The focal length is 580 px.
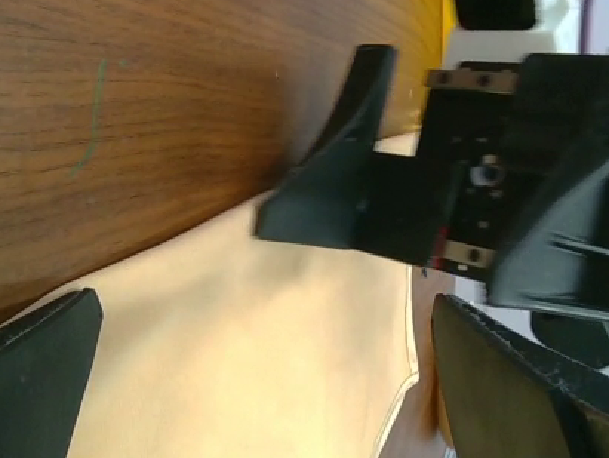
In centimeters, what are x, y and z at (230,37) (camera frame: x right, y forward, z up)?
(-2.8, 21.7, 7.3)

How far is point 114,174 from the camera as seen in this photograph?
0.533 feet

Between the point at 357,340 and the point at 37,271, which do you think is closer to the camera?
the point at 37,271

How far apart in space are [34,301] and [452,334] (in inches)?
3.90

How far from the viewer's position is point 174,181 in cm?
18.9

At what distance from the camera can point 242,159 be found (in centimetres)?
23.1

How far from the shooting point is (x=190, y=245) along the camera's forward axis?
0.646ft

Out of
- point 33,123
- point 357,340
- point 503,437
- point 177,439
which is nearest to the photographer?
point 503,437

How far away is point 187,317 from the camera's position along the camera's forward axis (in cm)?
19.8

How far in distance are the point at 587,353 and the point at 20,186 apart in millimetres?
313

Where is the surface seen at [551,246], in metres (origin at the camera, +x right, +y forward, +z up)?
(0.081, 0.191, -0.006)

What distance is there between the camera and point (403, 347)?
0.517 metres

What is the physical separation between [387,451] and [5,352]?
1.439ft

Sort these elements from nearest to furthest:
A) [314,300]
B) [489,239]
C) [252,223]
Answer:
[252,223], [489,239], [314,300]

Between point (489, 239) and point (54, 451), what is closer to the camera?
point (54, 451)

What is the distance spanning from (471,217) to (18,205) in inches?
7.68

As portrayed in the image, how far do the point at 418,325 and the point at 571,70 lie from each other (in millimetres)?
391

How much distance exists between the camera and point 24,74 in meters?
0.131

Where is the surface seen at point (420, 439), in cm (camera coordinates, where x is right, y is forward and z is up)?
(12.5, 63.2, -22.7)

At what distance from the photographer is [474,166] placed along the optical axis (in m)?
0.266

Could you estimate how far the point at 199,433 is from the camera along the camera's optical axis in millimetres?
209

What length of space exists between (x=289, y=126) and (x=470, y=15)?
3.93 inches

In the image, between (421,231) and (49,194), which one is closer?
(49,194)
